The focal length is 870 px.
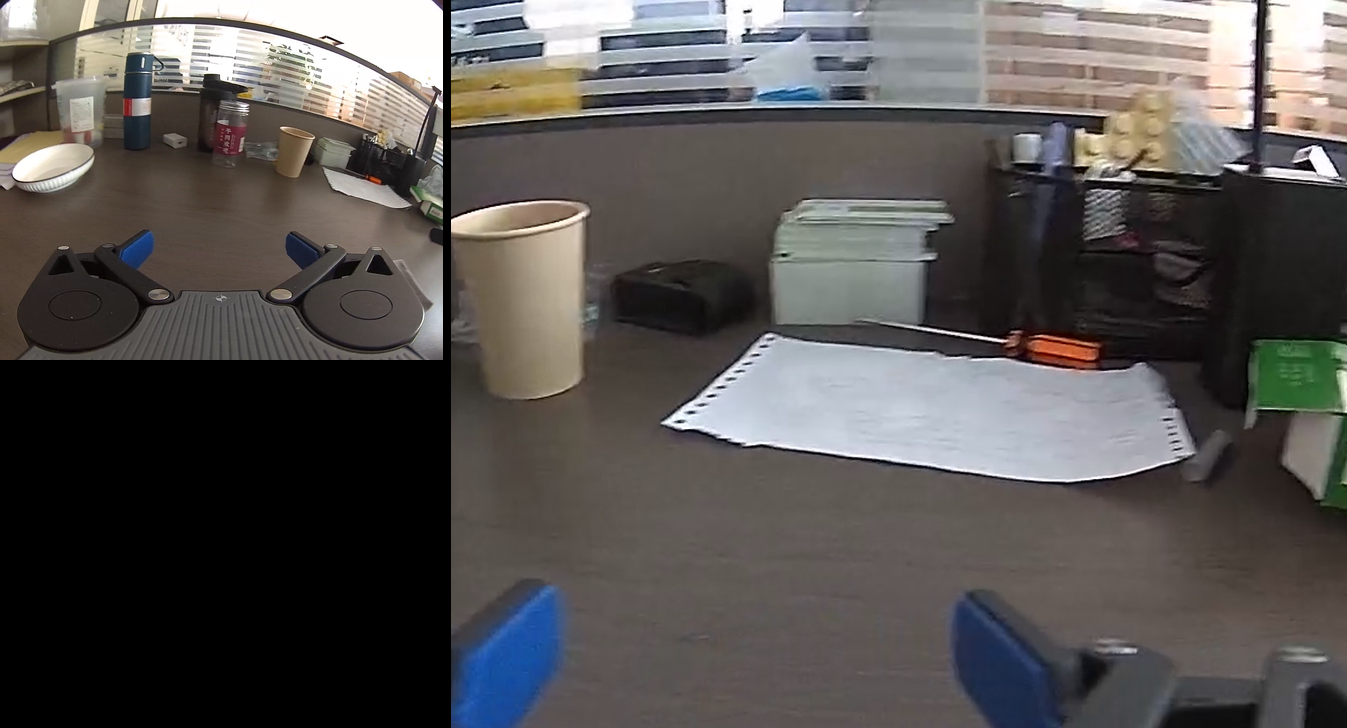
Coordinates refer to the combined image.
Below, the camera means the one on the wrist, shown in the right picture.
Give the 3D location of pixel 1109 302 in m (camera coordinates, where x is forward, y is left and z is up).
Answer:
(0.500, -0.125, 0.037)

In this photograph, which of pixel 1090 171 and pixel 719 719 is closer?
pixel 719 719

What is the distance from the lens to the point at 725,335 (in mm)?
521

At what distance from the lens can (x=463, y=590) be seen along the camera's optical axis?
26.9 cm

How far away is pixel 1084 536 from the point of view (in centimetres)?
32.4

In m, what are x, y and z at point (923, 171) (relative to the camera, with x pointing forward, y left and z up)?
(0.567, -0.018, 0.128)

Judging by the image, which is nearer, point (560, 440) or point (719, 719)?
point (719, 719)

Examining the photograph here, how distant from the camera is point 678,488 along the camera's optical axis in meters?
0.347

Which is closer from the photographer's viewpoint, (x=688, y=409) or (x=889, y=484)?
(x=889, y=484)

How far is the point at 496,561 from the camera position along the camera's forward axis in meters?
0.288

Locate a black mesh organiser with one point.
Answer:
(1107, 252)

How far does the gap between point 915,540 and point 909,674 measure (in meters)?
0.075

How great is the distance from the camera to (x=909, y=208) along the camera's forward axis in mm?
556

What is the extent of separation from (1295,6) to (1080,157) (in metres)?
0.214

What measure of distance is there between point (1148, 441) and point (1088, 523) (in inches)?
2.94

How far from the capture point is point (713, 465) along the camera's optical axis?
366mm

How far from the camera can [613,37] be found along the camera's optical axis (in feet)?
1.748

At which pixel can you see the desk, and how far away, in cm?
(748, 514), 33.1 cm

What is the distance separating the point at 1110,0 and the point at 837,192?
0.760ft
